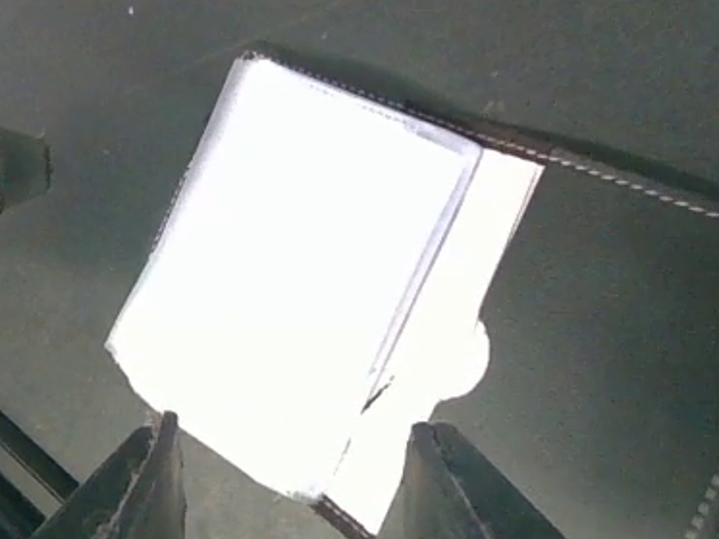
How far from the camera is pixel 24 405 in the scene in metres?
0.24

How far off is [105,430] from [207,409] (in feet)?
0.17

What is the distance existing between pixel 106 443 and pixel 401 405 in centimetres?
10.0

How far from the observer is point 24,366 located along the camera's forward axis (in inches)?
9.71

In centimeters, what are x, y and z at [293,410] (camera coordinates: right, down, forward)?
(-1.7, 3.5, 19.1)

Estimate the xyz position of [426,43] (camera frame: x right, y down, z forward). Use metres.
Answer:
(0.018, -0.060, 0.197)

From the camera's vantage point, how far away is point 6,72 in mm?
267

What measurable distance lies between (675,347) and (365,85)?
0.324 feet

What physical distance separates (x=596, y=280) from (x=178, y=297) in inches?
4.13

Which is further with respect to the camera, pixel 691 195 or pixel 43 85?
pixel 43 85

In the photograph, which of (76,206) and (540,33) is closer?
(540,33)

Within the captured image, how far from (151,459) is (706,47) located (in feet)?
0.48

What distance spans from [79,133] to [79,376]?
8.2cm

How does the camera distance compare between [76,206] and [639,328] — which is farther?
[76,206]

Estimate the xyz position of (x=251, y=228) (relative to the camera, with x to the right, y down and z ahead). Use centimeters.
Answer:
(-2.8, -1.1, 19.4)

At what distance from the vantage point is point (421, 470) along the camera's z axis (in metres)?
0.09

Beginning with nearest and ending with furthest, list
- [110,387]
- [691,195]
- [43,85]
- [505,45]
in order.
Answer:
1. [691,195]
2. [505,45]
3. [110,387]
4. [43,85]

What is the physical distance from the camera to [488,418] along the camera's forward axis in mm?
181

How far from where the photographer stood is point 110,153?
0.24m

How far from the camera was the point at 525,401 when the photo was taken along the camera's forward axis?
17.9 centimetres

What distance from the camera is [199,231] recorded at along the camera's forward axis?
0.20 m

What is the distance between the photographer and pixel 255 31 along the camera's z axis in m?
0.22

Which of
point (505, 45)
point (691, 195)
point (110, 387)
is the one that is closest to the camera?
point (691, 195)
